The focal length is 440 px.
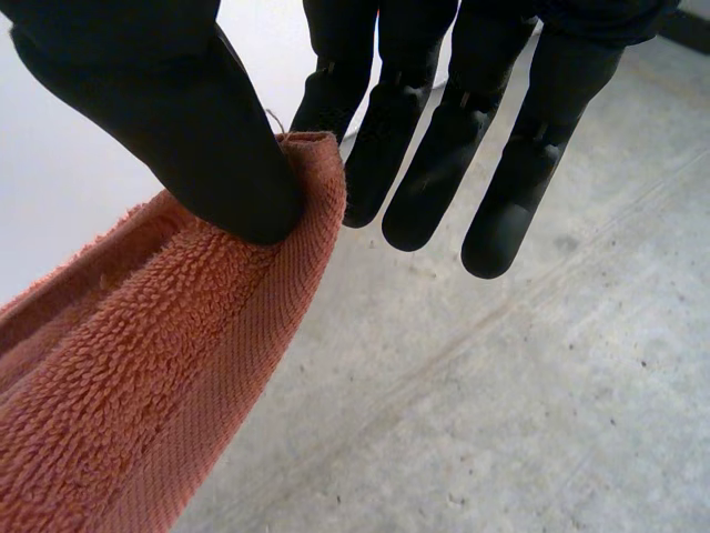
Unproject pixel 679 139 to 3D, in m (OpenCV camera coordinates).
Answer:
(0.740, -0.278, 0.975)

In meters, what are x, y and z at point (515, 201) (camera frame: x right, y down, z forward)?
(0.045, -0.017, 0.120)

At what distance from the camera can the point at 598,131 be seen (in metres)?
1.01

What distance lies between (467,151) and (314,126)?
0.05 m

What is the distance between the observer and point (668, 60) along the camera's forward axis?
1112 mm

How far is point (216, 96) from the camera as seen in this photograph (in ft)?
0.20

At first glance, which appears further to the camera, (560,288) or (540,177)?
(560,288)

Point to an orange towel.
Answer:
[165,389]

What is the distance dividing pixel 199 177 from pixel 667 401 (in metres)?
0.84

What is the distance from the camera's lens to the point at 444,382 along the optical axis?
73.3 centimetres

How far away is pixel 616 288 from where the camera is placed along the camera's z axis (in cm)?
79.6

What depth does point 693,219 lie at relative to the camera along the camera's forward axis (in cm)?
86.2

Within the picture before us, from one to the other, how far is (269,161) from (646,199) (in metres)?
1.04

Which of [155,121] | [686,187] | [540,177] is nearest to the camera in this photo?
[155,121]

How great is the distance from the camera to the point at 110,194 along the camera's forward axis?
581mm

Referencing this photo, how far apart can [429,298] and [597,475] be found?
0.38 m

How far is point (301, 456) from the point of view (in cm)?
69.3

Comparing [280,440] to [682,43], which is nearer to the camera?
[280,440]
